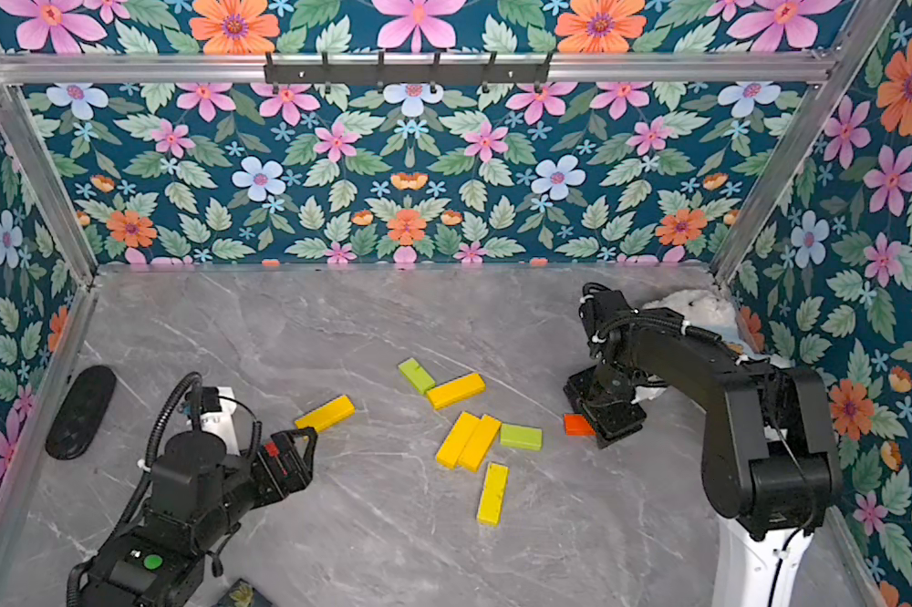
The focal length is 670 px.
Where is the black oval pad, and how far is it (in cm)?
(88, 392), 101.9 cm
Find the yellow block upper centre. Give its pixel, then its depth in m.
(468, 386), 1.056 m
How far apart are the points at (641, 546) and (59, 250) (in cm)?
105.9
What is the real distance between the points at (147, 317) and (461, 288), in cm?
55.4
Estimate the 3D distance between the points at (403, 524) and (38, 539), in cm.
50.3
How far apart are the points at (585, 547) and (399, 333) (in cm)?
44.3
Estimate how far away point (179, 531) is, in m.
0.610
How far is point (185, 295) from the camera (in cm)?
118.9
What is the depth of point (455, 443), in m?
0.987
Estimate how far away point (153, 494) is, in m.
0.605
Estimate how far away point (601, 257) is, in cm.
125.9
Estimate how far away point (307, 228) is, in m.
1.197
